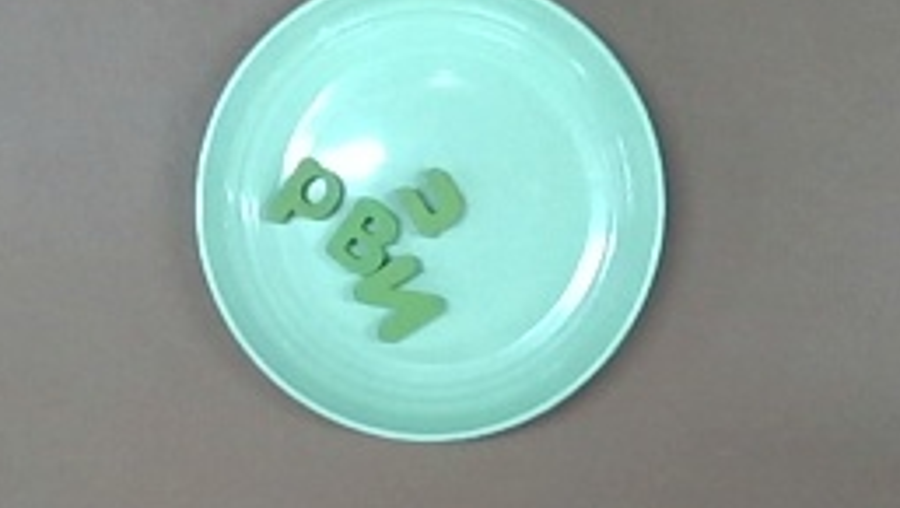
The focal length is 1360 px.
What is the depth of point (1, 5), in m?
0.60
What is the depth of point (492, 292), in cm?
59.9
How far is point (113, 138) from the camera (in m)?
0.60
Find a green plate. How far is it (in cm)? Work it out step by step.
Pixel: (428, 169)
Opposite edges: (197, 204), (663, 204)
Span in pixels = 663 - 197 = 466 px
Actual span ≈ 20.0 cm
Distance = focal length · actual span / span in pixels = 1360 · 20.0 / 466 = 58.4 cm
